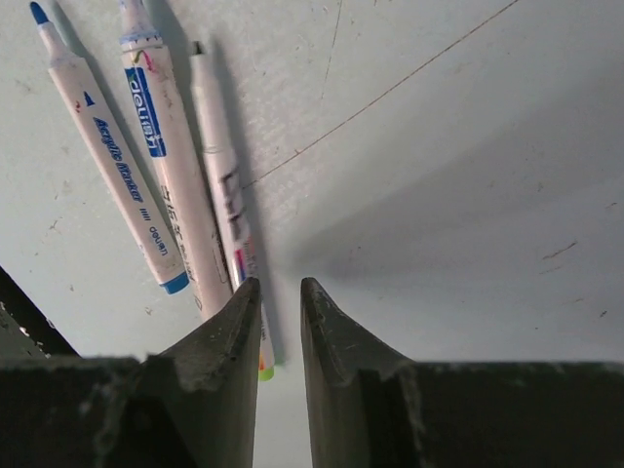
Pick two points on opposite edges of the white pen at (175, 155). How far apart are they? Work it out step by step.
Real size ≈ 1.4 cm
Opposite edges: (153, 162), (194, 151)
Size in pixels = √((194 - 153)² + (162 - 151)²) = 42 px
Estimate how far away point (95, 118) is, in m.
0.146
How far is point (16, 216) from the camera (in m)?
0.198
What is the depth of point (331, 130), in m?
0.129
